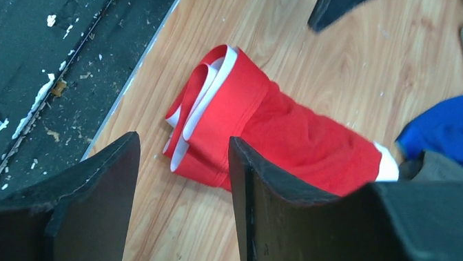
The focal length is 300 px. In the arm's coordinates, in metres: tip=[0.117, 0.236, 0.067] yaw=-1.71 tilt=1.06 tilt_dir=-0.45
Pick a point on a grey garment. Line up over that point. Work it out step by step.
Grey garment: at (434, 167)
Going straight down, the gripper lands at: (146, 141)
Gap right in the image ≈ 0.282 m
Gap up in the image ≈ -0.029 m
Image right, in the arm's axes = (cos(yaw), sin(yaw)) = (cos(-1.71), sin(-1.71)) = (-0.139, -0.990)
Image up, in the arm's axes = (-sin(yaw), cos(yaw)) = (0.990, -0.139)
Move = gap right * image right + gap up * image up = 0.282 * (-0.139, -0.990) + (-0.029) * (0.990, -0.139) = (-0.068, -0.275) m
Goal = tip + move = (0.117, 0.236) + (-0.068, -0.275) = (0.049, -0.039) m
Distance to move = sqrt((-0.068)^2 + (-0.275)^2) = 0.283 m
Lined up before moving (within 0.02 m)? 0.283 >= 0.02, so no
